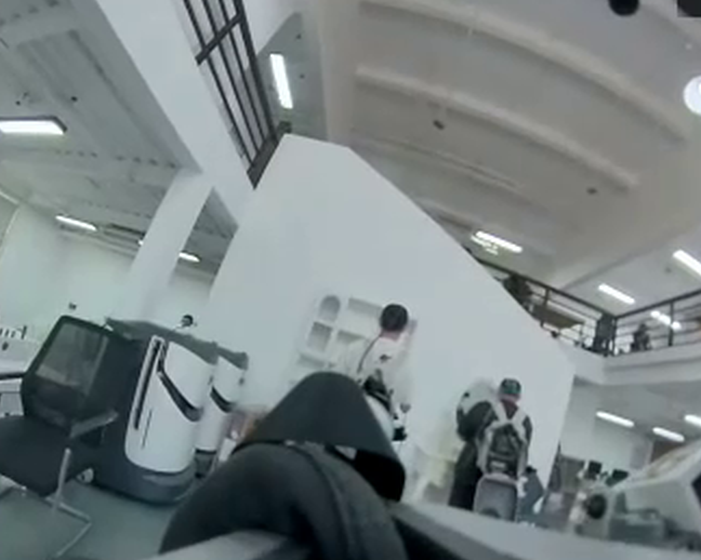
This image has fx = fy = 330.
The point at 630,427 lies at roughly 18.0ft from the camera.
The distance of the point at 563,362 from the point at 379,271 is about 7.4ft.
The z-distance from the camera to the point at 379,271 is 10.7ft.
